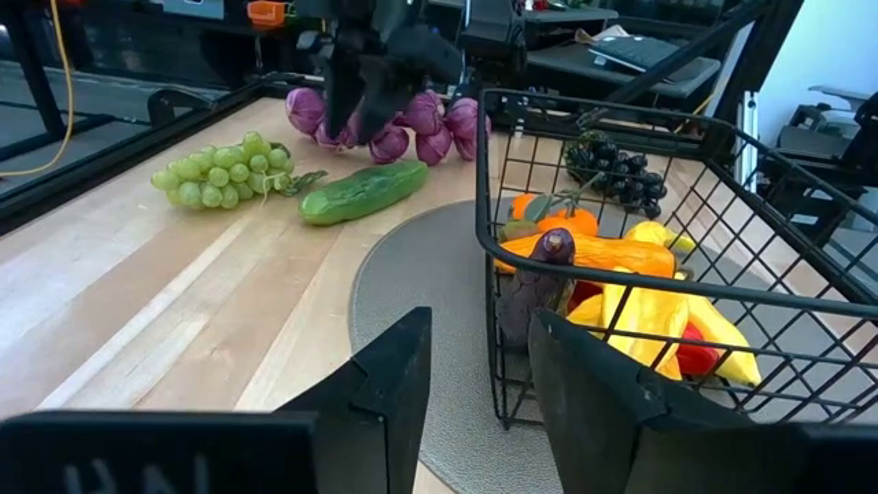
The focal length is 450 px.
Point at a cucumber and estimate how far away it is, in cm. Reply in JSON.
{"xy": [354, 196], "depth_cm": 42.5}
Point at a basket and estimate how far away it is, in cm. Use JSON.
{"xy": [818, 338], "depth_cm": 34.4}
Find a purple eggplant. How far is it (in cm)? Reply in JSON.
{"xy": [523, 299], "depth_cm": 26.4}
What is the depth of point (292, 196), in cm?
45.9
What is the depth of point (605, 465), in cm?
6.7
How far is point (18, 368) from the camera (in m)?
0.27
